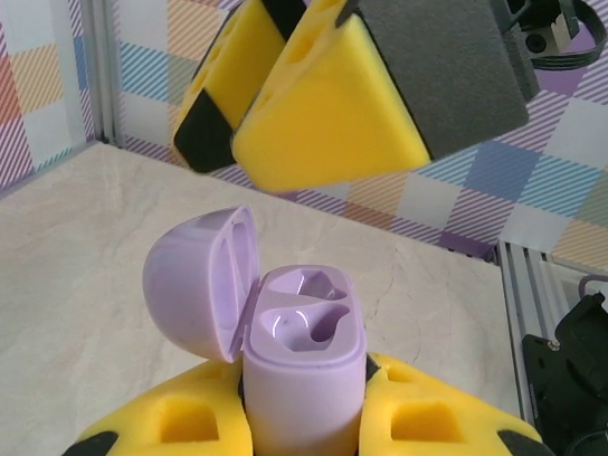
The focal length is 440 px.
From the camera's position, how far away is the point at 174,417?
69 millimetres

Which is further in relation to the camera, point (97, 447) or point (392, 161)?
point (392, 161)

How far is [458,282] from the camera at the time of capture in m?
0.632

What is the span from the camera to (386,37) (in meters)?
0.082

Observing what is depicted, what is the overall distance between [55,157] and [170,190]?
0.721 ft

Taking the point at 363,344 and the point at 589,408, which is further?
the point at 589,408

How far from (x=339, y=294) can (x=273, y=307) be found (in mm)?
15

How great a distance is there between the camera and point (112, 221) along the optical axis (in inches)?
23.90

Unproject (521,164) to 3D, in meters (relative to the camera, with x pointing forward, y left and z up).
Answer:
(0.664, -0.332, 0.096)

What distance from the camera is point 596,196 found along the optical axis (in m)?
0.659

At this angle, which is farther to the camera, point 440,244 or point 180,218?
point 440,244

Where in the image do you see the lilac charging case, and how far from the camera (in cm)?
(301,385), 6.2 cm

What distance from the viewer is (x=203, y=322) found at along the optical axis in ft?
0.224

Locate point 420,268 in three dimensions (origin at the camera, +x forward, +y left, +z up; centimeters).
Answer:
(64.1, -17.0, -5.9)

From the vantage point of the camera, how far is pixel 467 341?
541 mm

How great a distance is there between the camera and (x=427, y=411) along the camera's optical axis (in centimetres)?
6.8

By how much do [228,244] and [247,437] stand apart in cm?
3.3

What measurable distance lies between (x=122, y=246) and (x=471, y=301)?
47.3 centimetres
